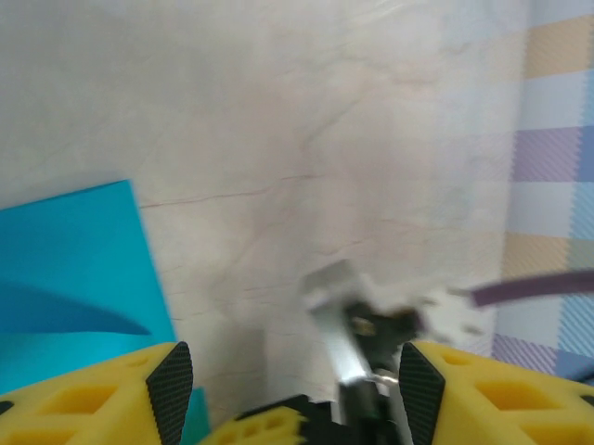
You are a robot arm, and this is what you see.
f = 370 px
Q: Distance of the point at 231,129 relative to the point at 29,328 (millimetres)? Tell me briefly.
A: 109 millimetres or so.
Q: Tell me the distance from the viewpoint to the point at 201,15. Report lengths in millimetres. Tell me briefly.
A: 151 millimetres or so.
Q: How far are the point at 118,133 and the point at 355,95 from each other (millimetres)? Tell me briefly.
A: Best guess: 157 millimetres.
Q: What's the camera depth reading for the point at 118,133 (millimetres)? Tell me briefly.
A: Looks like 131 millimetres.
